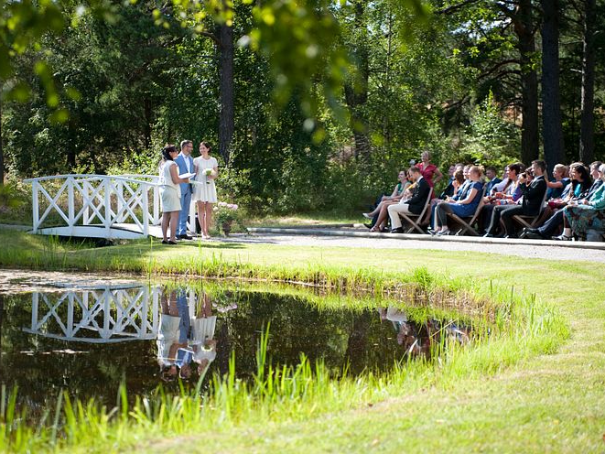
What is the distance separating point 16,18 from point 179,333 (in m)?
5.30

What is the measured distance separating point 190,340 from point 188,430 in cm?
356

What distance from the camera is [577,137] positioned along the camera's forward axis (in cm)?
3988

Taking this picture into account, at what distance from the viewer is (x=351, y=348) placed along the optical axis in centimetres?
762

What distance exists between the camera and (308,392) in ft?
17.4

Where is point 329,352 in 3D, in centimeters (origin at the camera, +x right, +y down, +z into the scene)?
(23, 111, 740)

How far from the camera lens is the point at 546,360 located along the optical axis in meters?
6.13

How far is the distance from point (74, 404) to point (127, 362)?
1.37 m

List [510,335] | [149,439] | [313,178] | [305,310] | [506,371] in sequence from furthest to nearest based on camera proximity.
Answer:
1. [313,178]
2. [305,310]
3. [510,335]
4. [506,371]
5. [149,439]

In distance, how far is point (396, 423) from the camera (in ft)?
14.7

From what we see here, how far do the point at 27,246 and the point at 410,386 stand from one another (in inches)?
430

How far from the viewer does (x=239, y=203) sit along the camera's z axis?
81.1 feet

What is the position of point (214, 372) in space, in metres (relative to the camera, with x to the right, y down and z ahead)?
(-0.68, 1.13, 6.51)

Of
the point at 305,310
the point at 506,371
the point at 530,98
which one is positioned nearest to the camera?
the point at 506,371

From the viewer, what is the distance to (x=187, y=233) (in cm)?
1688

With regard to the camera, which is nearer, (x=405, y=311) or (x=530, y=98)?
(x=405, y=311)

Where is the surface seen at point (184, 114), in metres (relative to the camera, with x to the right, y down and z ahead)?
(-4.04, -3.83, 28.66)

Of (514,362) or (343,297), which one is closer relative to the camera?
(514,362)

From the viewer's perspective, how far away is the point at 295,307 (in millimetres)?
9851

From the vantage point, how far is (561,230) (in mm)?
15849

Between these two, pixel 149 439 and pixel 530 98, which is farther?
pixel 530 98

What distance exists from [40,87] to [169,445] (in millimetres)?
28945

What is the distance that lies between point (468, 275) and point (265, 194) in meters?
16.0
